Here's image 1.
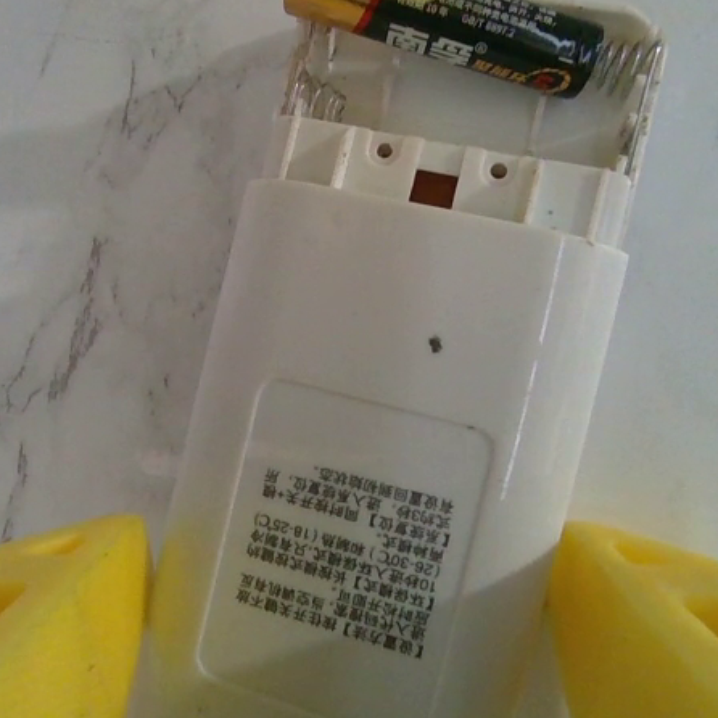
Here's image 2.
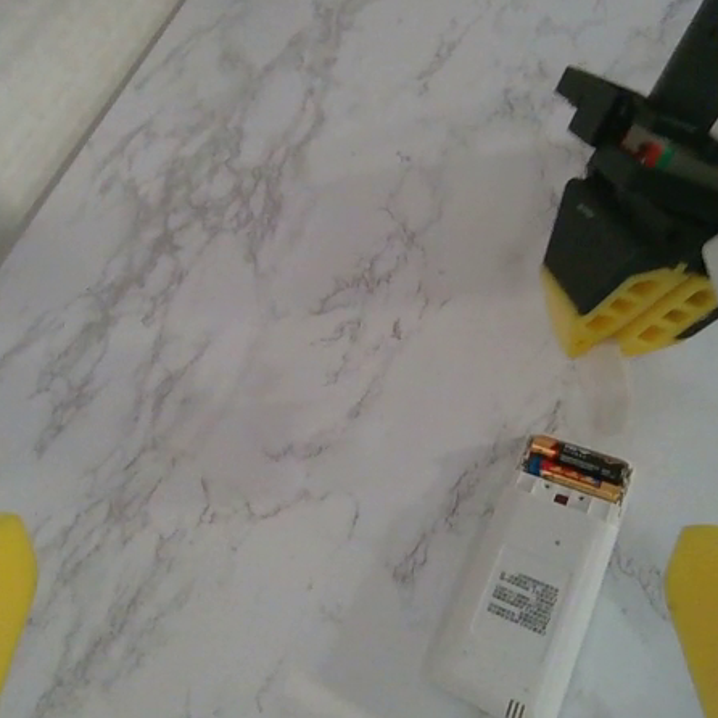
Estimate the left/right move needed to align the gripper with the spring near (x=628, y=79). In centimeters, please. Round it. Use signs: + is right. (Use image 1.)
+4
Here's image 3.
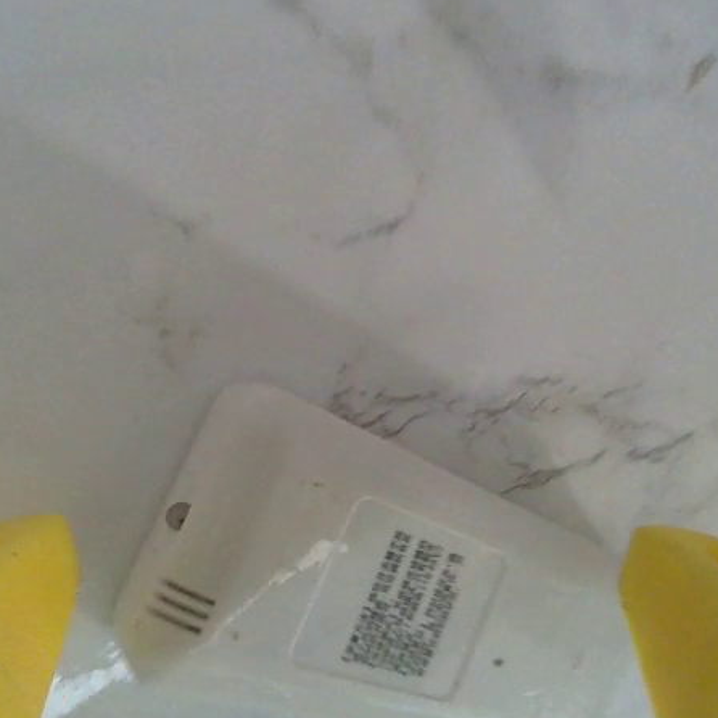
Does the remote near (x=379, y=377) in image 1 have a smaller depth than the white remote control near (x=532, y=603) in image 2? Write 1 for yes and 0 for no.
1
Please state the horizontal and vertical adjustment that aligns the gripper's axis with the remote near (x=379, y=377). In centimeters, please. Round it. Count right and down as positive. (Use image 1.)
[+0, -3]
